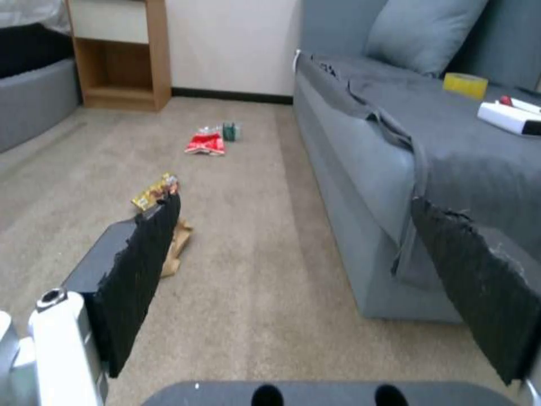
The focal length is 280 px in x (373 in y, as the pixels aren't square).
Could you check which is nearer to the camera, the surface at <476, 133> or the surface at <344, 196>? -> The surface at <476, 133>.
distance camera the surface at <50, 257>
I need it in mm. -> Approximately 665 mm.
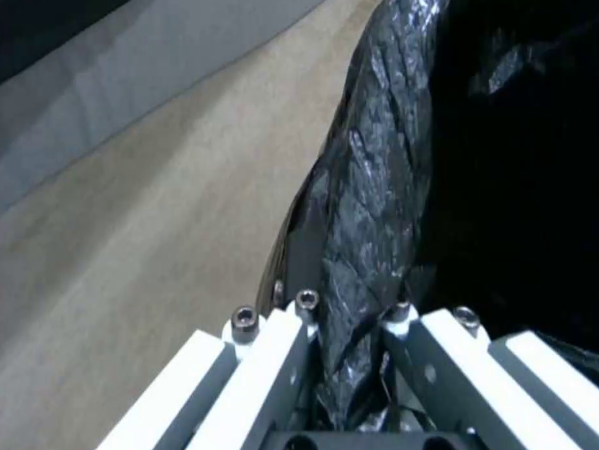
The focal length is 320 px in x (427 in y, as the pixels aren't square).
Could you check which is nearer to the camera, the surface at <242, 195> or the surface at <386, 47>? -> The surface at <386, 47>.
distance camera the surface at <227, 15>
I need it in mm. -> Approximately 616 mm.
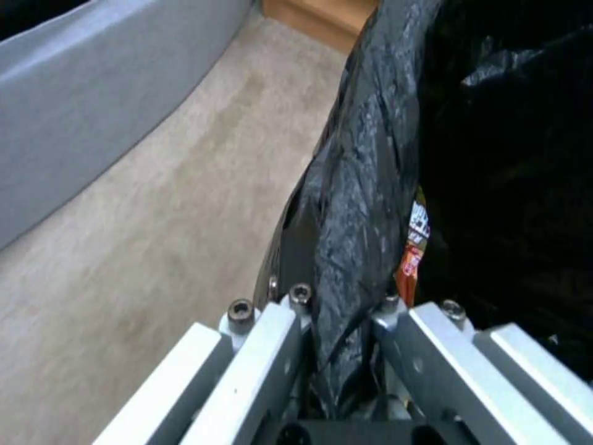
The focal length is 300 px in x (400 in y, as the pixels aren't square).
Could you check which is nearer to the camera, the surface at <41, 214> or the surface at <225, 29>? -> The surface at <41, 214>.
distance camera the surface at <35, 60>
I need it in mm. -> Approximately 373 mm.
